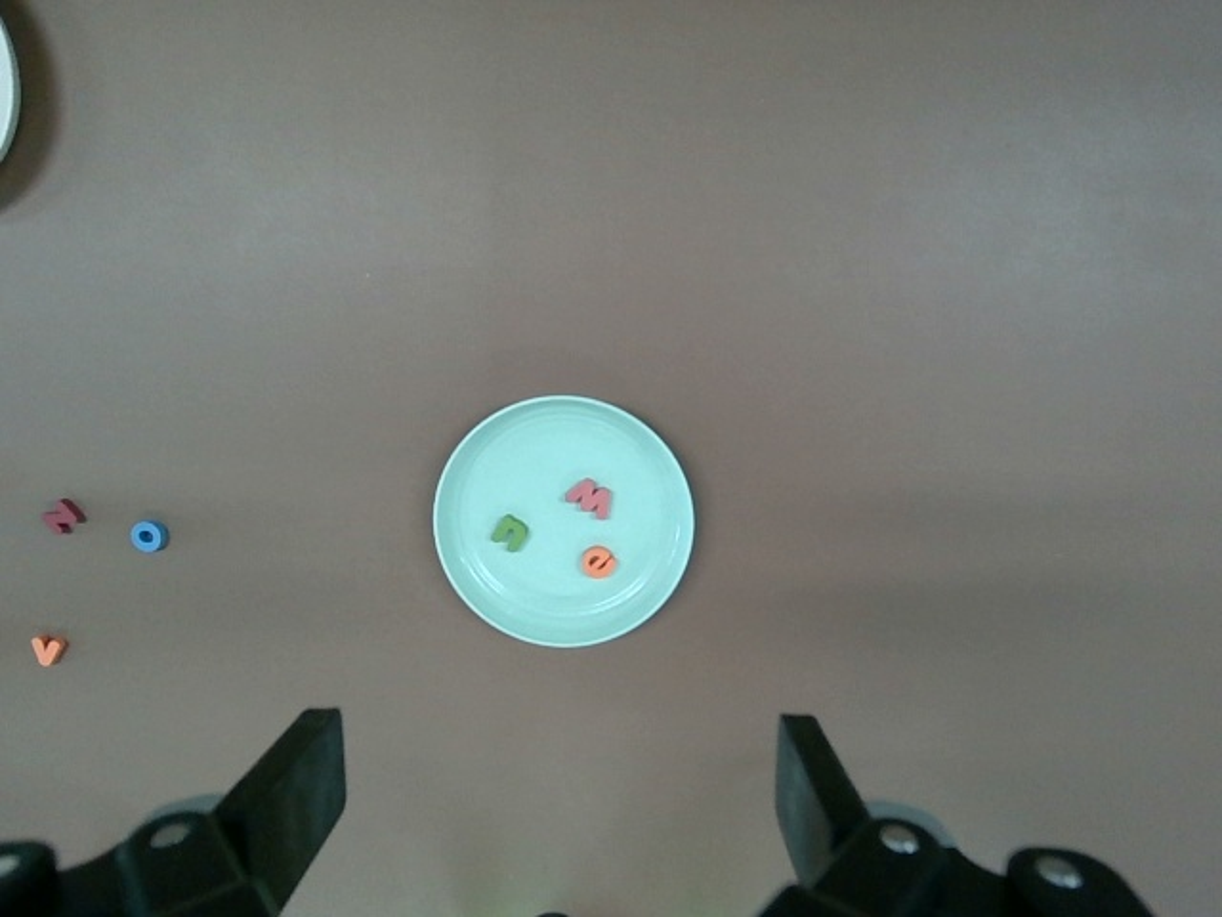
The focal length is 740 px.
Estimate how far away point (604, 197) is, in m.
0.54
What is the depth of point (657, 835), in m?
0.63
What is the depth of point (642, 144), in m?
0.54
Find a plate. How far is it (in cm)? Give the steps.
Position in the image: (527, 488)
Endpoints: (434, 521), (694, 521)
Size in pixels = 694 − 434 = 260 px
Real size ≈ 19.9 cm
Depth = focal length × real size / size in pixels = 740 × 19.9 / 260 = 56.6 cm
